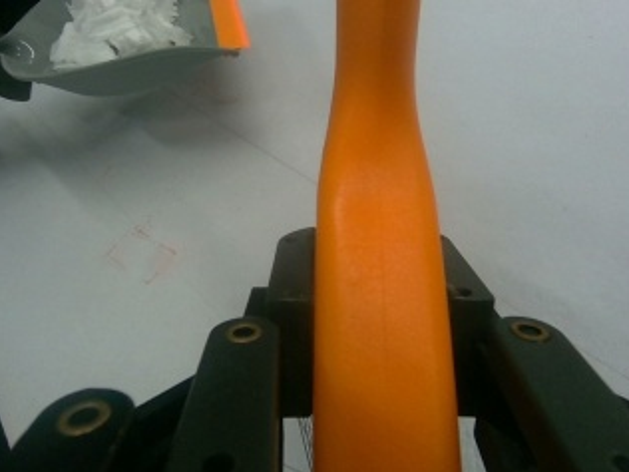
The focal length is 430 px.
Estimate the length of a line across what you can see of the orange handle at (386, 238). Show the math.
Actual size ~ 2.3 cm
Edges: (317, 238), (438, 238)
Size in the image = 438 - 317 = 121 px
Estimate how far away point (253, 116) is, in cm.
30.6
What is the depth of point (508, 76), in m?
0.275
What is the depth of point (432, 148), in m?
0.250
